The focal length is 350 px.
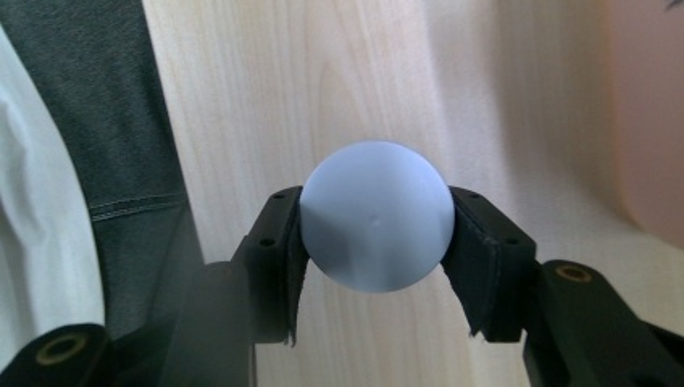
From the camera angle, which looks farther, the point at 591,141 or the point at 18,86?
the point at 18,86

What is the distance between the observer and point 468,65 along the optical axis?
132mm

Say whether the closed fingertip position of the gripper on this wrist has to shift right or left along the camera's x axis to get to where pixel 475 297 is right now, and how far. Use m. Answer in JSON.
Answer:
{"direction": "right", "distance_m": 0.022}

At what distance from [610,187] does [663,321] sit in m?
0.060

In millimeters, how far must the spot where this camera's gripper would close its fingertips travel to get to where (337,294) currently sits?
55

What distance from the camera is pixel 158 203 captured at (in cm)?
24.3

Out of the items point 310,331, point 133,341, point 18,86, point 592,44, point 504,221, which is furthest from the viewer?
point 18,86

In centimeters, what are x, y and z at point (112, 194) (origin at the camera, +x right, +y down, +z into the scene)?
(-15.1, 0.0, 22.9)

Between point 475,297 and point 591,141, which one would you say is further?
point 591,141

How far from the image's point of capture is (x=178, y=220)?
0.822 ft

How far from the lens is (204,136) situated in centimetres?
14.9

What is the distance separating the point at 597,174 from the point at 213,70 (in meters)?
0.158

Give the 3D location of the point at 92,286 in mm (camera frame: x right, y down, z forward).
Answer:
(-165, 61, 231)

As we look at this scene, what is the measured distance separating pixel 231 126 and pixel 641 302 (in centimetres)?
18.1

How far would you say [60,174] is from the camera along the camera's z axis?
0.707 feet

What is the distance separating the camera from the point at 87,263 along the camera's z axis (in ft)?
0.747

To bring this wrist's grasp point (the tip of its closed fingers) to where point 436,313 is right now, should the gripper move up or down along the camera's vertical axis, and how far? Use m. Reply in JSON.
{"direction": "down", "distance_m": 0.043}

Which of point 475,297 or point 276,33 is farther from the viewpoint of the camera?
point 276,33

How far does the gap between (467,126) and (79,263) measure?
248 millimetres

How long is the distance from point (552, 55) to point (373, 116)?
0.227 feet

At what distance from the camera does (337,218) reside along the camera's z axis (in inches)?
3.55

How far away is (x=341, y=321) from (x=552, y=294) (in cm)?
10.7

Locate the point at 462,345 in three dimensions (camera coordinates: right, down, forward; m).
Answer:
(0.053, 0.066, 0.151)

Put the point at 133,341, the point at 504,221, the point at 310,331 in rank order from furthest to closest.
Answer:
1. the point at 310,331
2. the point at 504,221
3. the point at 133,341

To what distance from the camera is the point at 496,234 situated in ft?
0.249

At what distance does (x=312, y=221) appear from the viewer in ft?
0.300

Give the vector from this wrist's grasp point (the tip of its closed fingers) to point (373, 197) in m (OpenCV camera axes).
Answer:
(-0.001, -0.007, -0.024)
